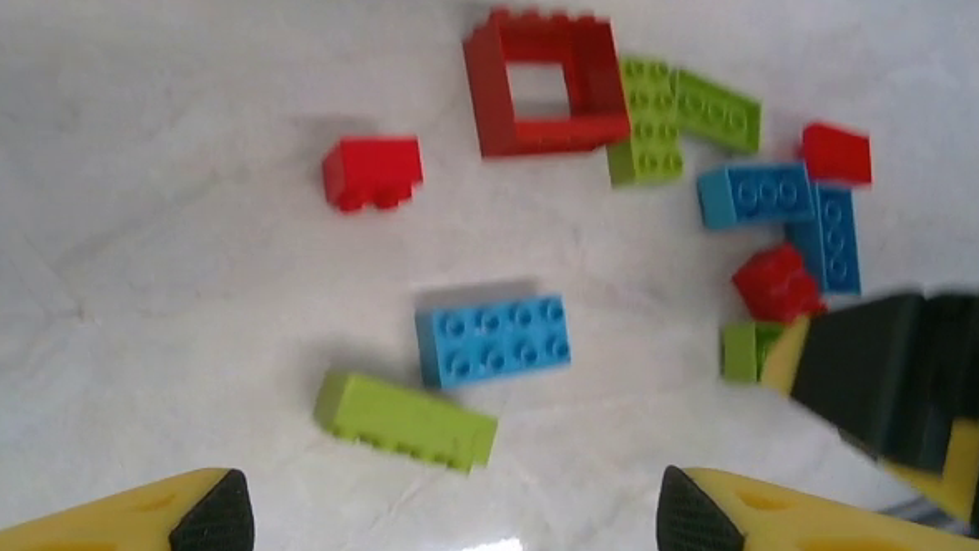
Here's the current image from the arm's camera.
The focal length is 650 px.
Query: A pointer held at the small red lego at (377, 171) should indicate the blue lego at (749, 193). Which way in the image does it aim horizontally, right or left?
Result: right
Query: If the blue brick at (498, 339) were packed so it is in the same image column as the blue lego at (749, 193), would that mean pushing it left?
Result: no
